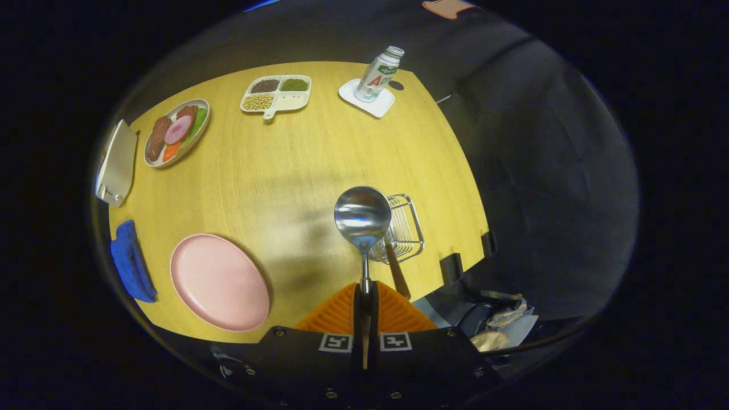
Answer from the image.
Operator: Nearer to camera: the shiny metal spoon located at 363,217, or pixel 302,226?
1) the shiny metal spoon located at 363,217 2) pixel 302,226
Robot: 1
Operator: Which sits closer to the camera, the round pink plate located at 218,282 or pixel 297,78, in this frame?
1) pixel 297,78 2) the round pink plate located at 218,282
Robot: 2
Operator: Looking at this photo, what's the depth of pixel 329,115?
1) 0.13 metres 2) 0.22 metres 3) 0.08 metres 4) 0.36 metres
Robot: 4
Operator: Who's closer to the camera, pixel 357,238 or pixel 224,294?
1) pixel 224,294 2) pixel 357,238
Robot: 2
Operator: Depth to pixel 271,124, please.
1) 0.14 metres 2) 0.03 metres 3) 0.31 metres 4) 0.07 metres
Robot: 3
